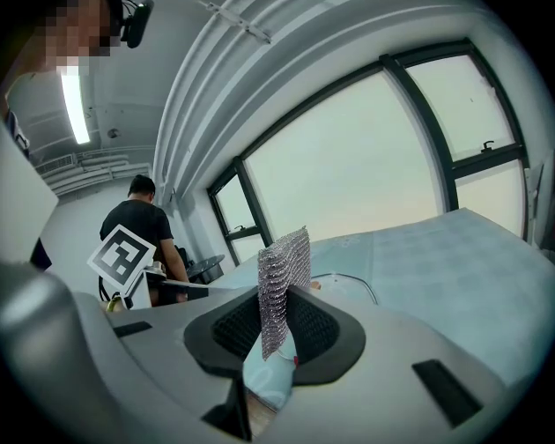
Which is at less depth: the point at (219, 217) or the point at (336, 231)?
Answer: The point at (336, 231), by the look of it.
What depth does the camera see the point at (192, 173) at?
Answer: 5.6 ft or so.
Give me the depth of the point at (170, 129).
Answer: That's 2.6 ft.
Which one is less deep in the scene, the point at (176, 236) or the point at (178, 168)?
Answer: Closer: the point at (178, 168)
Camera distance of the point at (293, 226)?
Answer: Roughly 4.5 ft.
